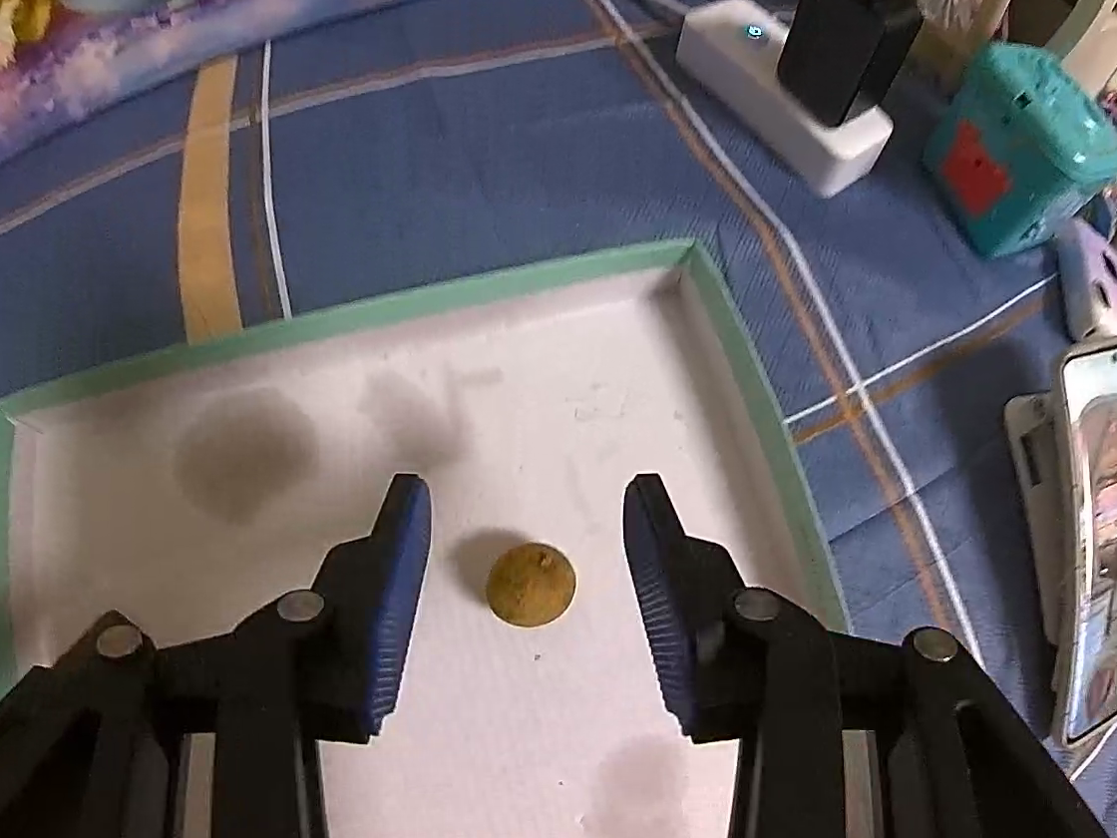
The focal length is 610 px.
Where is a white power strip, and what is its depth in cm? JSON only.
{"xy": [785, 104], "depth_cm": 24.6}
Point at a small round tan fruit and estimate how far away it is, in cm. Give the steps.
Position in the image: (531, 583)
Opposite edges: (488, 571), (574, 600)
Apparent span = sqrt((574 - 488)^2 + (600 - 571)^2) = 91 px
Physical span ≈ 2.6 cm
Distance = focal length * physical span / apparent span = 610 * 2.6 / 91 = 17.4 cm
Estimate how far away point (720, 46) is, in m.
0.26
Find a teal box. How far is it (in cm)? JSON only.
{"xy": [1024, 149], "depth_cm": 19.0}
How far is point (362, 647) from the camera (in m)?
0.07
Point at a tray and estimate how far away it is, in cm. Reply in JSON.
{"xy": [346, 338], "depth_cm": 20.8}
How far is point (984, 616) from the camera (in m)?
0.17
